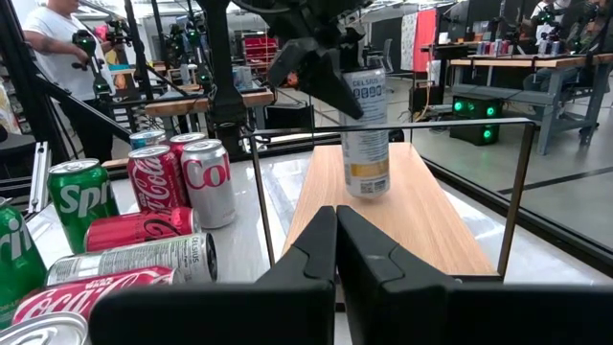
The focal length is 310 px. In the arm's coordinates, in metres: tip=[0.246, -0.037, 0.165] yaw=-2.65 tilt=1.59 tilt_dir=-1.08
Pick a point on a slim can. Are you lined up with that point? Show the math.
Slim can: at (365, 134)
Going straight down, the gripper lands: below the image
Error right in the image ~ 0.058 m
Error up in the image ~ 0.257 m
Image right, in the arm's axes = (cos(yaw), sin(yaw)) = (cos(-2.65), sin(-2.65)) = (-0.882, -0.472)
Image up, in the arm's axes = (-sin(yaw), cos(yaw)) = (0.472, -0.882)
Move = error right * image right + error up * image up = 0.058 * (-0.882, -0.472) + 0.257 * (0.472, -0.882) = (0.070, -0.254) m
Goal = tip + move = (0.246, -0.037) + (0.070, -0.254) = (0.316, -0.291) m
Distance to move = sqrt(0.070**2 + (-0.254)**2) = 0.263 m
Lined up (within 0.02 m)? 0.263 >= 0.02, so no
